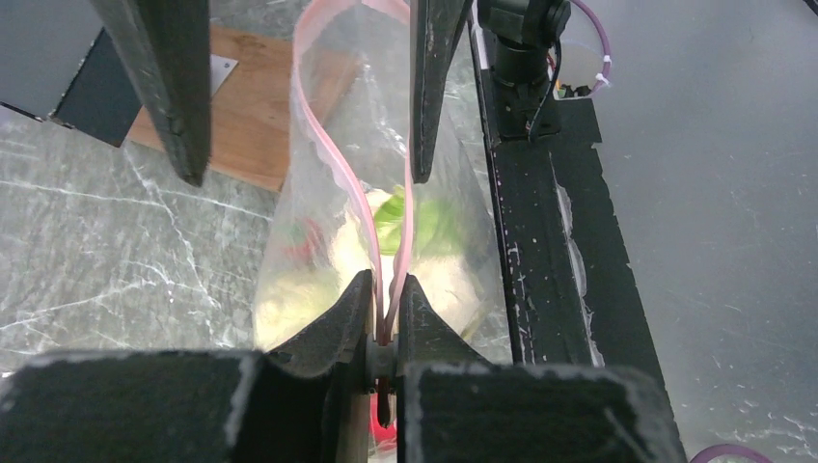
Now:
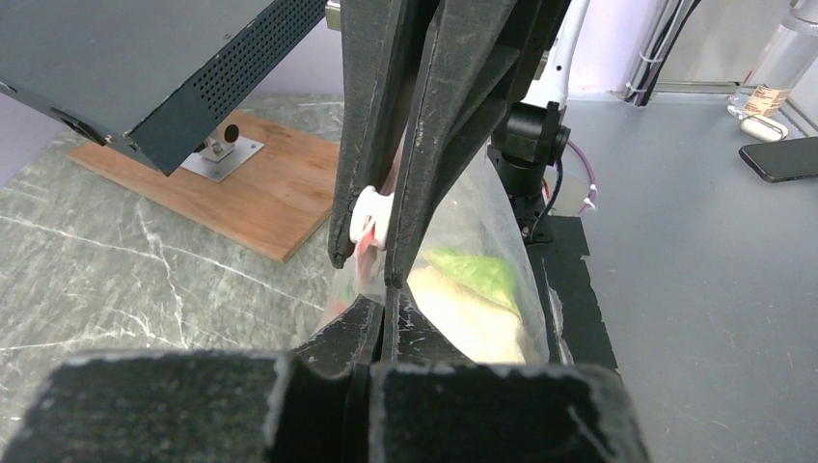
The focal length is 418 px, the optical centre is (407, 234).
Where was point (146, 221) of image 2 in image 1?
[137, 167]
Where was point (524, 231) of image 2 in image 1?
[526, 126]
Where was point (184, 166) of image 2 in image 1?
hidden
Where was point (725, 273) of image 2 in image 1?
[756, 143]
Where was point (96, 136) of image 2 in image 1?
[27, 114]
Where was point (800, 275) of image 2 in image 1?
out of view
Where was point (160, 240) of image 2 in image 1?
[156, 185]
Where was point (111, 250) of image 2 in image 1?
[112, 202]
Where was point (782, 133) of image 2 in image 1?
out of view
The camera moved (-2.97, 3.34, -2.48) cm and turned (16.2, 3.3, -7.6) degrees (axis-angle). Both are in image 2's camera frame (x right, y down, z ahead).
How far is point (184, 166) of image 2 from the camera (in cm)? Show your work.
In image 1: hidden, so can't triangulate
Estimated depth ≈ 61.5 cm
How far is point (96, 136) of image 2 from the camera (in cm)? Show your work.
In image 1: (27, 114)
Lens distortion: small
With the camera's turn undone = (27, 114) rotated by (-16.2, -3.3, 7.6) degrees = (16, 182)
Shift in x = 16 - 96 = -80 px
Pixels from centre = 16 - 407 = -391 px
Depth = (focal length × move right - pixels from centre × move ahead) / shift = (418 × (-2.97) - (-391) × (-2.48)) / (-80) = (-1241.46 - 969.68) / (-80) = -2211.14 / (-80) = 27.6 cm
